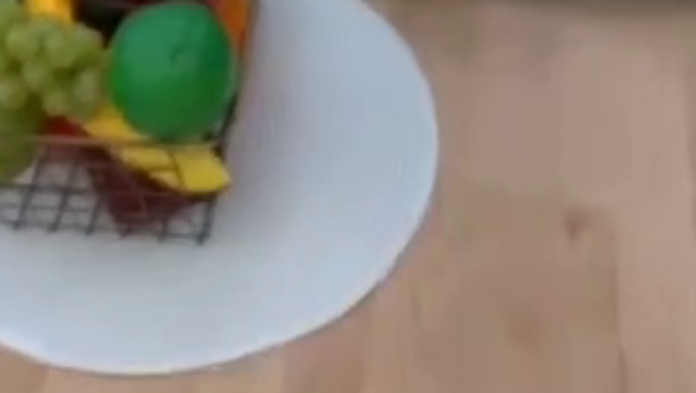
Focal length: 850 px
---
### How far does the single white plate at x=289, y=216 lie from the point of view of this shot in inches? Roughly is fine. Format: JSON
{"estimate_in": 22}

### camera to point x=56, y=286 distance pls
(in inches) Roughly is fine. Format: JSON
{"estimate_in": 20}

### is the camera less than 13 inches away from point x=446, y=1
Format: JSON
{"estimate": false}

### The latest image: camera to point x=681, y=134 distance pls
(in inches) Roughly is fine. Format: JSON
{"estimate_in": 24}

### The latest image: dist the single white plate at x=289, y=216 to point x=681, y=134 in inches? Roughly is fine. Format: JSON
{"estimate_in": 10}

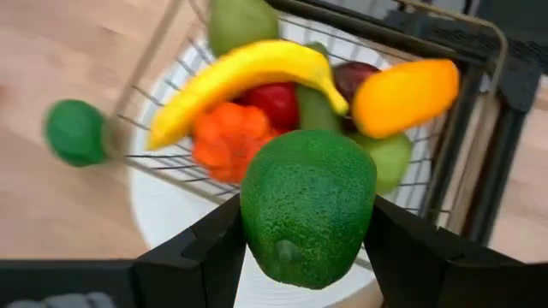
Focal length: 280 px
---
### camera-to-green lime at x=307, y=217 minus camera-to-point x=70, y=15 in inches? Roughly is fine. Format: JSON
{"estimate_in": -13}

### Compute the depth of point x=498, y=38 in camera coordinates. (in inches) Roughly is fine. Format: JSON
{"estimate_in": 13}

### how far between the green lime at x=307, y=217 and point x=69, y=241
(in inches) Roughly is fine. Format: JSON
{"estimate_in": 15}

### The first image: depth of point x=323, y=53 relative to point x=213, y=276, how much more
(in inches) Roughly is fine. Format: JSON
{"estimate_in": 4}

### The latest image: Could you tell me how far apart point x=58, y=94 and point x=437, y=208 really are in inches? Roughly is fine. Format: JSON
{"estimate_in": 20}

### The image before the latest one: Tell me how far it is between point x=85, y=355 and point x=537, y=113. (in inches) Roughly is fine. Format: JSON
{"estimate_in": 13}

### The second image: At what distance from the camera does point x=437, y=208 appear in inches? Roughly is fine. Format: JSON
{"estimate_in": 12}

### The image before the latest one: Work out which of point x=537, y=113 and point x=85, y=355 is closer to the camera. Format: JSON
{"estimate": "point x=85, y=355"}

